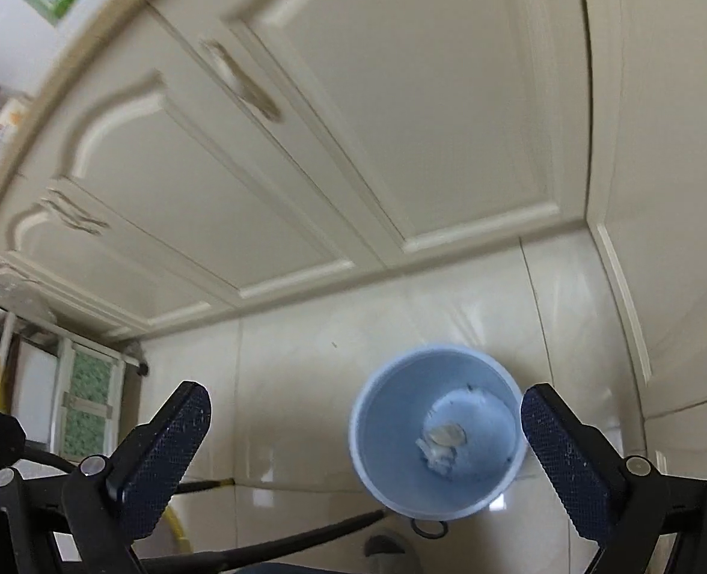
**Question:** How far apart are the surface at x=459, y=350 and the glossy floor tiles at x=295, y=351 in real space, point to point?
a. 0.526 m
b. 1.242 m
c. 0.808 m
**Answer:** a

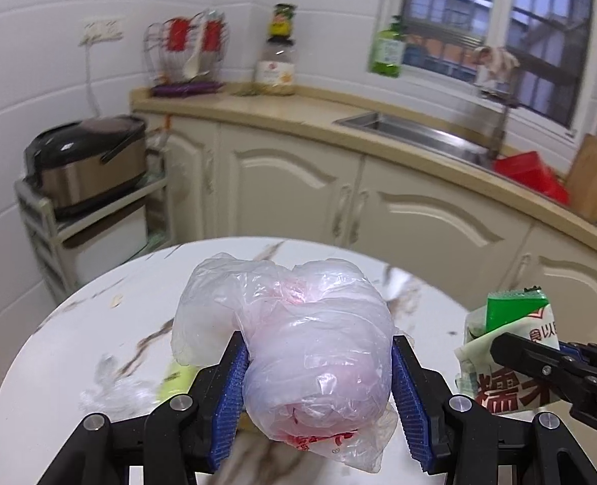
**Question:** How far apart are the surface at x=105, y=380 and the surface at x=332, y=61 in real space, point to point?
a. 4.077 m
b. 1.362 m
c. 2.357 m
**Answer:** b

